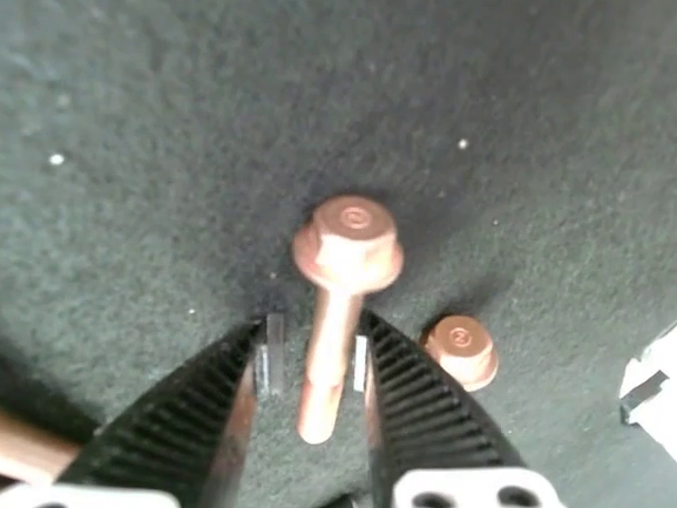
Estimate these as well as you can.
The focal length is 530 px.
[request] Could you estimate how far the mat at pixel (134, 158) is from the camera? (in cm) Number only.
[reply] 10.4
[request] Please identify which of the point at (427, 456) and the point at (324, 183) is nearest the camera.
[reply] point at (427, 456)
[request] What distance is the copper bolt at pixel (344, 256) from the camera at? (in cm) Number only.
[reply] 12.2
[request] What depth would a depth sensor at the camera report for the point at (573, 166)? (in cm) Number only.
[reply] 15.4
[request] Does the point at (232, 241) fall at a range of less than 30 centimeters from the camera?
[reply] Yep
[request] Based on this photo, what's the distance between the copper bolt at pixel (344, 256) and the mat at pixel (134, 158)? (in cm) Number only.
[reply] 4.9
